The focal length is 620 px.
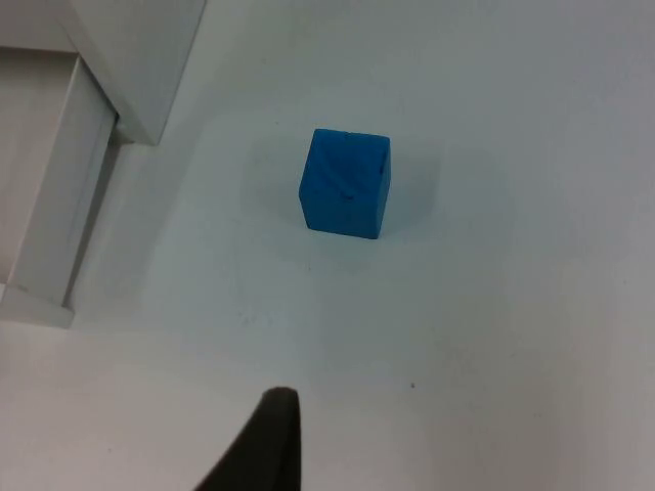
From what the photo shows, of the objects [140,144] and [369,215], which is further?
[140,144]

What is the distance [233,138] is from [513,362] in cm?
25.3

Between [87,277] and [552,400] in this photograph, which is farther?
[87,277]

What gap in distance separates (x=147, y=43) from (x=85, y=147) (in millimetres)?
86

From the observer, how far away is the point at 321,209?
39.3cm

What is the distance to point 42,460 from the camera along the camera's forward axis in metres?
0.38

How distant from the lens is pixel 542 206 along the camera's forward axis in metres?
0.42

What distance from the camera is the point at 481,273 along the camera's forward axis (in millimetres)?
404

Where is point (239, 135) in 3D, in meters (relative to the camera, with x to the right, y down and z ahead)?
(-0.064, -0.095, 0.466)

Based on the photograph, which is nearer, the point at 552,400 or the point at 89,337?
the point at 552,400

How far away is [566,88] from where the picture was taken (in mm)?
457

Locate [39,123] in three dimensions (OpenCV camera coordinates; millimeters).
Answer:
(-214, -105, 470)

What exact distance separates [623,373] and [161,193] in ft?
1.07

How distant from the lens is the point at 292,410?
105 millimetres

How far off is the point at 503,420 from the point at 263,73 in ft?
1.02

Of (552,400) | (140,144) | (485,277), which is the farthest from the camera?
(140,144)

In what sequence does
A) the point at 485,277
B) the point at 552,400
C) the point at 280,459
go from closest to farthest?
the point at 280,459 < the point at 552,400 < the point at 485,277

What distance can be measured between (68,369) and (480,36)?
38.3 cm

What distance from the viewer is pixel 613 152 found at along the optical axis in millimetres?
432

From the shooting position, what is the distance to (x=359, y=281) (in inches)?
16.09

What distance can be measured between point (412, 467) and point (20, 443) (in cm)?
23.7

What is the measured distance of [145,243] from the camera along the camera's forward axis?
0.43 meters

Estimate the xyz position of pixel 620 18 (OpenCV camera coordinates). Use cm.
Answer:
(22.4, -18.7, 48.0)
